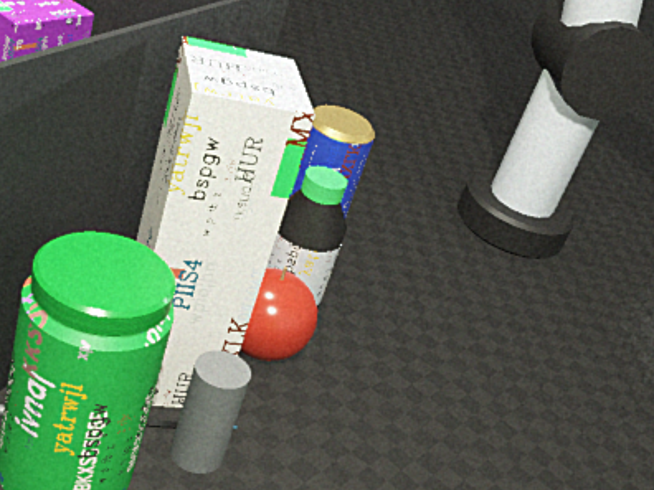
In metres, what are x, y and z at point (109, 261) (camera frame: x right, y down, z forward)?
(-0.106, 0.008, 0.478)

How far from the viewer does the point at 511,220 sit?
90.2 cm

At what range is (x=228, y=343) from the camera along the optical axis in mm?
591

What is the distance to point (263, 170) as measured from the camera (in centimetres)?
52.5

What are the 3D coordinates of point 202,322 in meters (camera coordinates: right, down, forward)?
(-0.074, 0.046, 0.577)

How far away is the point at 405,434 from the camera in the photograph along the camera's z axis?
656 mm

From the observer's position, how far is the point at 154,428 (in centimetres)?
59.3

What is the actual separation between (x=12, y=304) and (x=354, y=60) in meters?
0.75

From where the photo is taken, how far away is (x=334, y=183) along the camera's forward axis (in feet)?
2.23

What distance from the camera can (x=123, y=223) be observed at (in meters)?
0.62

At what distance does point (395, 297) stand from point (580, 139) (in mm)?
241

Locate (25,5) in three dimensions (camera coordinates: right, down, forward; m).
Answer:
(-0.166, -0.132, 0.547)

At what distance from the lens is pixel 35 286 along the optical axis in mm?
455

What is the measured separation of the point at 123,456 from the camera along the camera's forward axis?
50.6 cm
